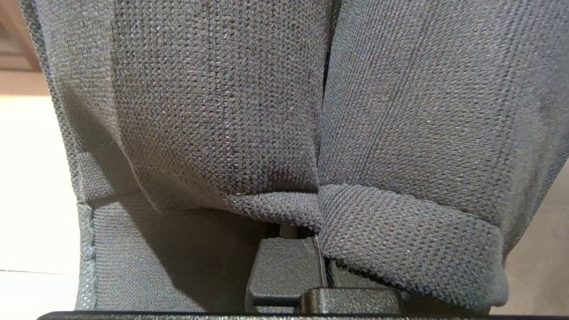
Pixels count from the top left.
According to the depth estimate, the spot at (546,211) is 88 cm from the camera.
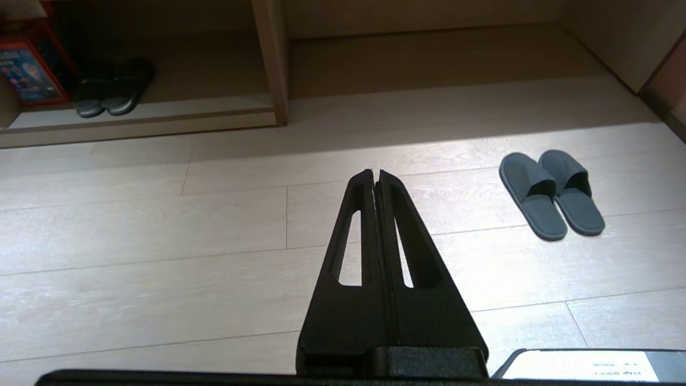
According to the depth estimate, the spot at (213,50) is 126 cm from the camera.
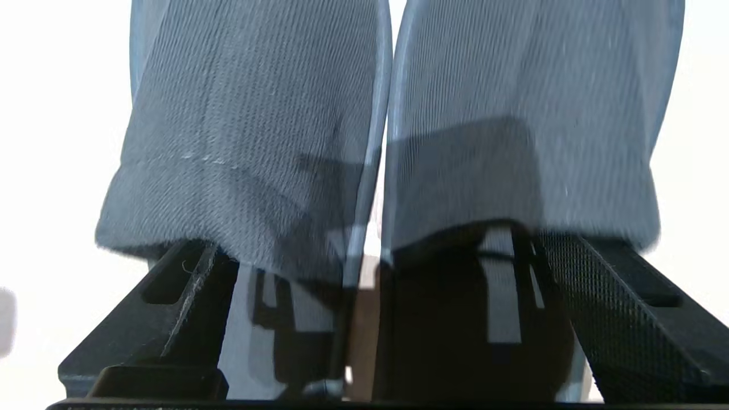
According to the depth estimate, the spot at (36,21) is 16 cm from the camera.
